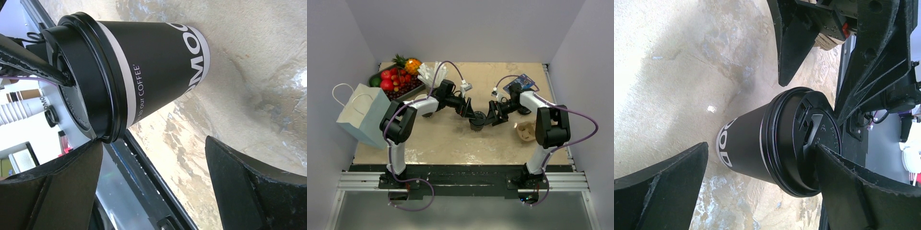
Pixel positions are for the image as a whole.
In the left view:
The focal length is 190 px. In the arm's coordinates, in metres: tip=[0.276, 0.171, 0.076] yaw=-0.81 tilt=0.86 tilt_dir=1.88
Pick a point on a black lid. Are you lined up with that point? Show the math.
Black lid: pixel (81, 81)
Spot straight below the gripper: (210, 108)
Offset right in the image ≈ -0.008 m
Offset up in the image ≈ 0.059 m
Image right, in the arm's axes = (cos(yaw), sin(yaw)) = (cos(-0.81), sin(-0.81)) = (0.689, -0.724)
Image up, in the arm's axes = (-sin(yaw), cos(yaw)) = (0.724, 0.689)
Move = offset right × image right + offset up × image up = -0.008 × (0.689, -0.724) + 0.059 × (0.724, 0.689) = (0.037, 0.046) m
New position = tip + move = (0.276, 0.171) + (0.037, 0.046) = (0.313, 0.217) m
Length of the move = √(0.037² + 0.046²) = 0.059 m
Lined up (within 0.02 m)? 0.059 ≥ 0.02, so no
